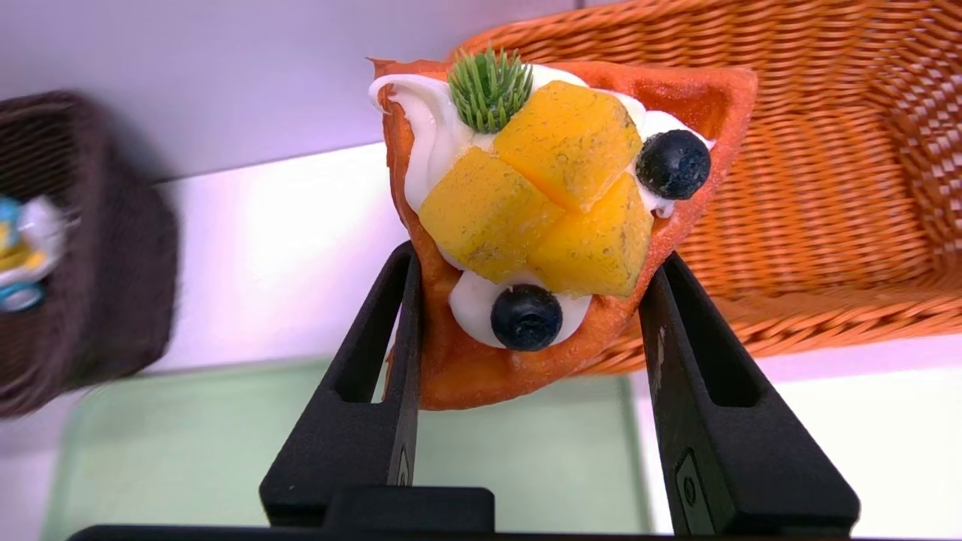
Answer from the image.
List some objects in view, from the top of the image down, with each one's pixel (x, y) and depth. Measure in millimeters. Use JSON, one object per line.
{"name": "orange wicker basket", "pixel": [836, 220], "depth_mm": 289}
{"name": "colorful plastic toy", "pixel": [32, 233], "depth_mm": 351}
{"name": "dark brown basket", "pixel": [106, 313], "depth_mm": 288}
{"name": "green tray", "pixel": [190, 448], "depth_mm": 321}

